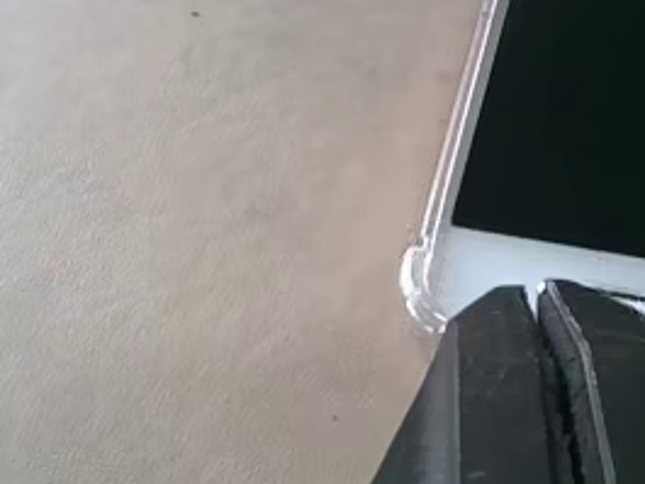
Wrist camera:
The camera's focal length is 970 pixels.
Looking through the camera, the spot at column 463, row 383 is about 3 inches away.
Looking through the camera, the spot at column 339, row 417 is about 5 inches away.
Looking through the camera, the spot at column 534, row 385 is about 3 inches away.
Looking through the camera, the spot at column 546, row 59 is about 6 inches away.
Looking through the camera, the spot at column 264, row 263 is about 6 inches away.
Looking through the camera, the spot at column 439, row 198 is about 6 inches away.
